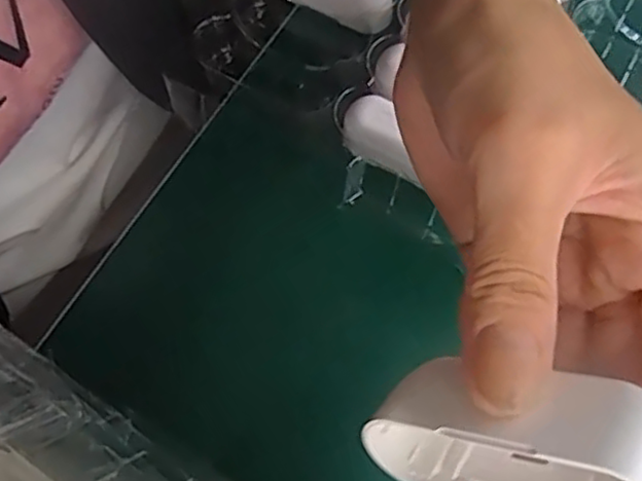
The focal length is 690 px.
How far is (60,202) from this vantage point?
1.205 feet

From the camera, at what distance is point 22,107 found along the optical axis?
29.0 cm

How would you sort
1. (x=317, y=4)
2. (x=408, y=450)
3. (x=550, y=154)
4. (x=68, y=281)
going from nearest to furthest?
1. (x=550, y=154)
2. (x=408, y=450)
3. (x=317, y=4)
4. (x=68, y=281)

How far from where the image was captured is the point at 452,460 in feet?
0.53

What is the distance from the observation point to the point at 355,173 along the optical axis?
31.7cm

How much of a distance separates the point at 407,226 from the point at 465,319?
6.39 inches

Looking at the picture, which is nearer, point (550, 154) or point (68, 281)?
point (550, 154)

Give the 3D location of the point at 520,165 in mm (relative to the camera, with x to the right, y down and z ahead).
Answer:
(43, -16, 147)

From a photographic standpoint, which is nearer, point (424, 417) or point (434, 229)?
point (424, 417)

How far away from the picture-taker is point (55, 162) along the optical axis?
37.2 centimetres

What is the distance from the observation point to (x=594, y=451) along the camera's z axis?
0.13 m

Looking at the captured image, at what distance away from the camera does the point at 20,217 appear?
35.5 cm

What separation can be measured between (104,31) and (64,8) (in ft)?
0.07

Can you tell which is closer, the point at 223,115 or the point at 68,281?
the point at 223,115

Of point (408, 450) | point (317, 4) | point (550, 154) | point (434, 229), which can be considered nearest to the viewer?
point (550, 154)

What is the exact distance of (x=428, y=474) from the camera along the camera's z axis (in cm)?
16.4

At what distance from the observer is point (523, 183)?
5.78 inches

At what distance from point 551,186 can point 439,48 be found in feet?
0.18

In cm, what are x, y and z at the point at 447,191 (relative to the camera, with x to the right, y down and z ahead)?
(3.8, -1.5, 20.8)

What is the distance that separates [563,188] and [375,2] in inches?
8.26

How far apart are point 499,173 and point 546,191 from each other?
0.036 feet

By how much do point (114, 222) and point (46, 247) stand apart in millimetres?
40

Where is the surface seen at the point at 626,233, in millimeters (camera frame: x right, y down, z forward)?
(76, -2, 169)
